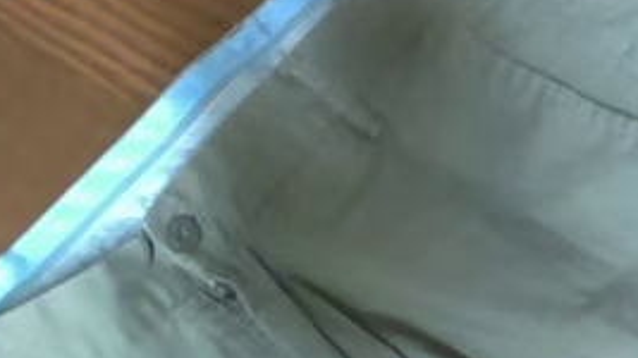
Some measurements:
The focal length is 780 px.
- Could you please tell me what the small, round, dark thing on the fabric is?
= It looks like a button on the garment.
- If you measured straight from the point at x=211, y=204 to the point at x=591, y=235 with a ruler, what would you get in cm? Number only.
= 16.9
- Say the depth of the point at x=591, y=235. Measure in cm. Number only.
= 37.1
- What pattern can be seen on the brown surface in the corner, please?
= Streaky wood grain
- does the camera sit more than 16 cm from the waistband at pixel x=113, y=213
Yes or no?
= Yes
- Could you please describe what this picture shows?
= A close, slightly blurry view of a greyish-khaki garment, apparently trousers or shorts, lying on a brown wooden surface.
